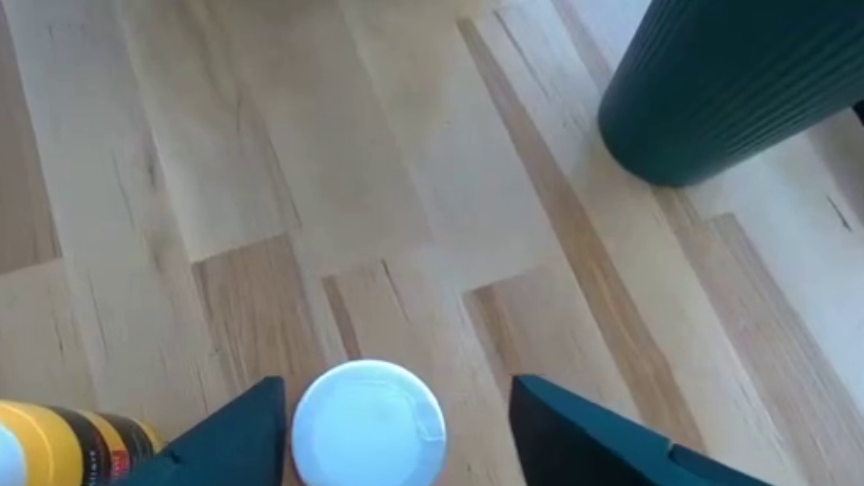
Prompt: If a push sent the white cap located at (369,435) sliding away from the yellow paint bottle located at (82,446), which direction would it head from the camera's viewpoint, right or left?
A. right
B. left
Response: A

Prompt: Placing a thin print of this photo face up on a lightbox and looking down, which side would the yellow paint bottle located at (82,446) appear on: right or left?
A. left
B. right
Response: A

